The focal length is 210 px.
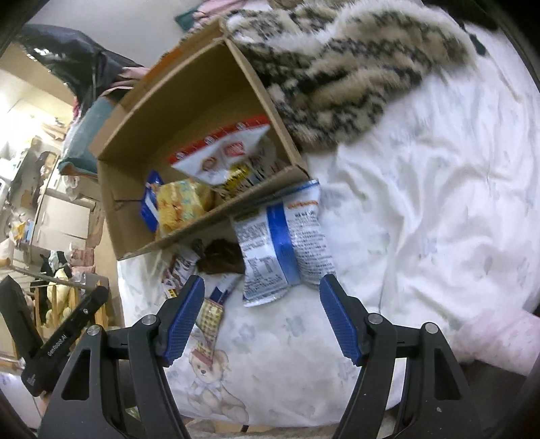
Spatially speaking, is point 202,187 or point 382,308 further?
point 202,187

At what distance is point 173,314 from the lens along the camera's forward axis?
0.255 feet

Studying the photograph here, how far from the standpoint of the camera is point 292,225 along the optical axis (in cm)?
18.6

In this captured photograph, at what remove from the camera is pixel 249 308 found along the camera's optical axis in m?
0.230

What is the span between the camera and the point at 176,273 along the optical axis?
27.6 cm

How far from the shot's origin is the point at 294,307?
20.6 centimetres

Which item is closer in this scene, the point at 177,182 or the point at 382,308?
the point at 382,308

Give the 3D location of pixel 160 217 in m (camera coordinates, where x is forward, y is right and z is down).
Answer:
(0.259, -0.138, -0.009)

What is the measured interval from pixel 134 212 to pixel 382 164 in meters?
0.372

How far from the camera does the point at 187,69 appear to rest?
188 millimetres

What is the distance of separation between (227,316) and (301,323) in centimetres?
9.6

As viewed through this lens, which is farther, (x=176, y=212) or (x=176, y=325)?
(x=176, y=212)

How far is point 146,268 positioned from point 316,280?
0.304 meters

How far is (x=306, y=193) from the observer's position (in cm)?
20.6

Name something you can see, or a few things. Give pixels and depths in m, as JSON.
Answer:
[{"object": "blue-and-white bag", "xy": [287, 243], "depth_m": 0.182}]

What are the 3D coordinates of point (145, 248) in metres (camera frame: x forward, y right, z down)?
(0.226, -0.143, 0.029)

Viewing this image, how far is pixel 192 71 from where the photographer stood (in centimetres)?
19.7

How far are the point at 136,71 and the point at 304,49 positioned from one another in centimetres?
87.2
